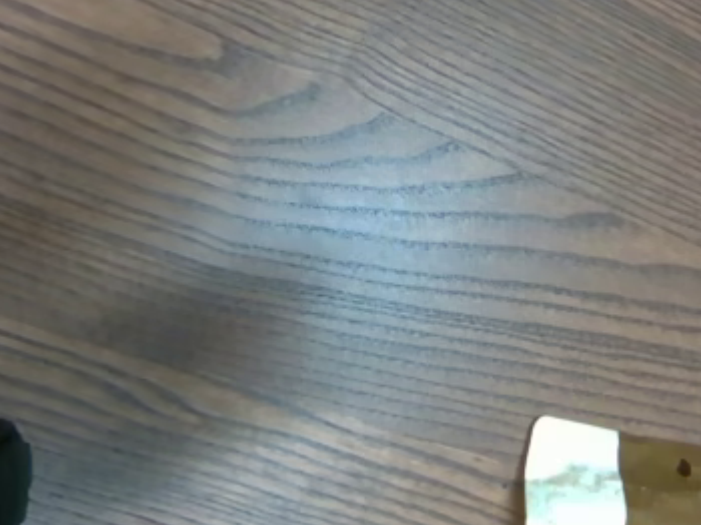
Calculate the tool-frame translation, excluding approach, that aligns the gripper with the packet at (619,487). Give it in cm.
right 11.0 cm; down 15.3 cm
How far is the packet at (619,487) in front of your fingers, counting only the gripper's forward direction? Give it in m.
approx. 0.132 m
